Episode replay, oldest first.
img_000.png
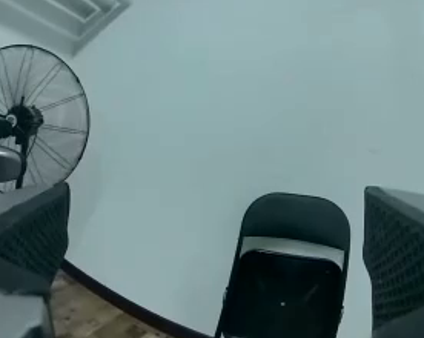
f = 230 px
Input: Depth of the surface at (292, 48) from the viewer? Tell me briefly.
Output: Maybe 99.4 centimetres.
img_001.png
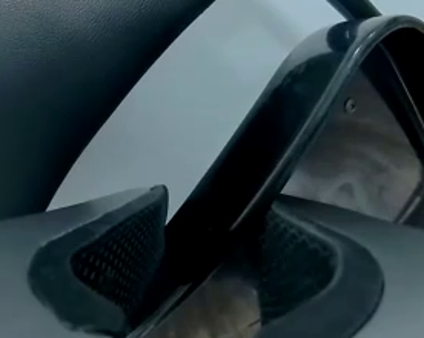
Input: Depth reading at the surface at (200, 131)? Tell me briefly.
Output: Estimated at 29.6 centimetres.
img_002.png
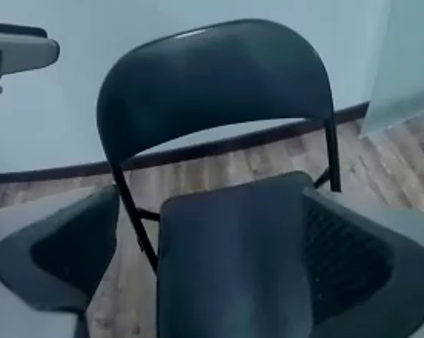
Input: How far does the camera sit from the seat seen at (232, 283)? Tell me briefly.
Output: It's about 50.2 centimetres away.
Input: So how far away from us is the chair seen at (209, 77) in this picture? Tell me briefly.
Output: Somewhere near 36.6 centimetres.
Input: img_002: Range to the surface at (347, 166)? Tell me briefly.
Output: It's about 99.6 centimetres away.
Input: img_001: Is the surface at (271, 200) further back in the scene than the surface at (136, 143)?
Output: No.
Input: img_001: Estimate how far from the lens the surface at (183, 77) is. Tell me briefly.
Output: The camera is 25.2 centimetres from the surface at (183, 77).
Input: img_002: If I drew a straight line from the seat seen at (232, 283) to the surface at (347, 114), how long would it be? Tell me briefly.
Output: approx 96.7 centimetres
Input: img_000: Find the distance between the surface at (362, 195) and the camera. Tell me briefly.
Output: Around 94.6 centimetres.
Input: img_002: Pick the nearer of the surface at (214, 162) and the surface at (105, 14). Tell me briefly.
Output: The surface at (105, 14) is closest.
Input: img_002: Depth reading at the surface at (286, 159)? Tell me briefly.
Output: Somewhere near 109.6 centimetres.
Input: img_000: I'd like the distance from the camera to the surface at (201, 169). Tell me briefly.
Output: It's about 119.6 centimetres away.
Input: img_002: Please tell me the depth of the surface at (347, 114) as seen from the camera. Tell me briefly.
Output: Maybe 105.1 centimetres.
